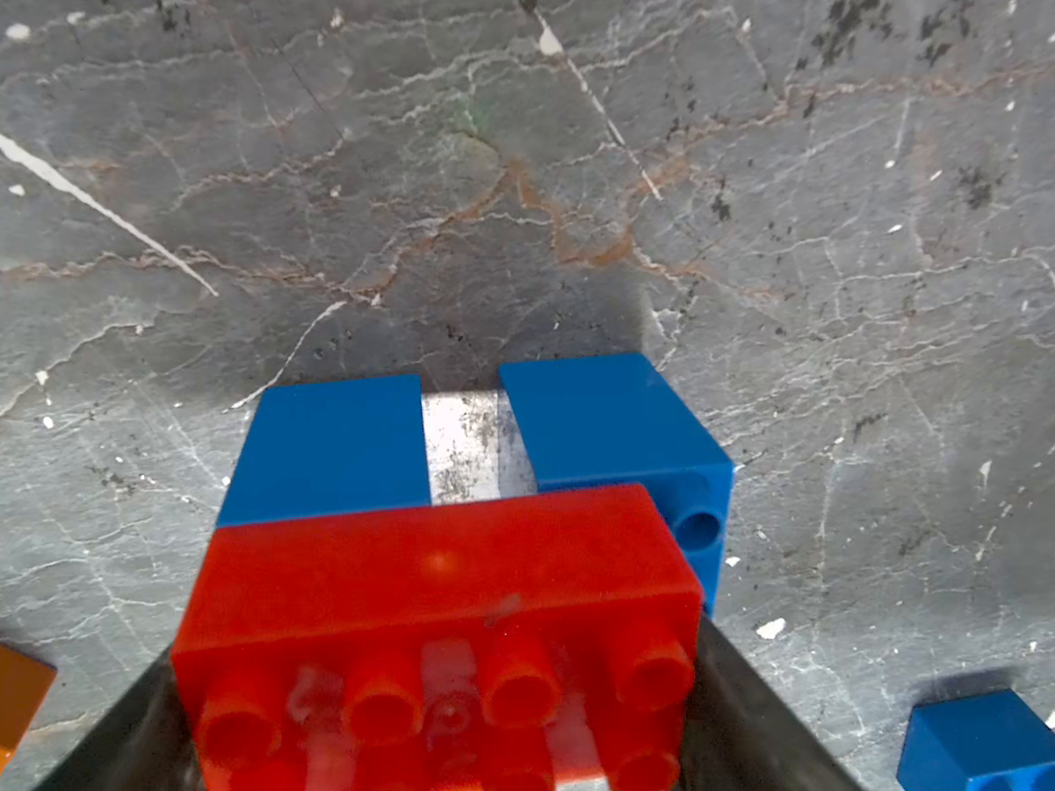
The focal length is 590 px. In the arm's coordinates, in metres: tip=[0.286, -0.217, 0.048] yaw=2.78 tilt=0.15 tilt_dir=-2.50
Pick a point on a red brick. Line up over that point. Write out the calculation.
Red brick: at (429, 570)
Where the gripper would land: (450, 646)
Gap right in the image ≈ -0.004 m
Gap up in the image ≈ 0.024 m
Image right, in the arm's axes = (cos(yaw), sin(yaw)) = (cos(2.78), sin(2.78)) = (-0.935, 0.354)
Image up, in the arm's axes = (-sin(yaw), cos(yaw)) = (-0.354, -0.935)
Move = gap right * image right + gap up * image up = -0.004 * (-0.935, 0.354) + 0.024 * (-0.354, -0.935) = (-0.005, -0.024) m
Target = tip + move = (0.286, -0.217) + (-0.005, -0.024) = (0.281, -0.241) m
Distance to move = sqrt((-0.005)^2 + (-0.024)^2) = 0.025 m
Already lined up (within 0.02 m)? 0.025 >= 0.02, so no
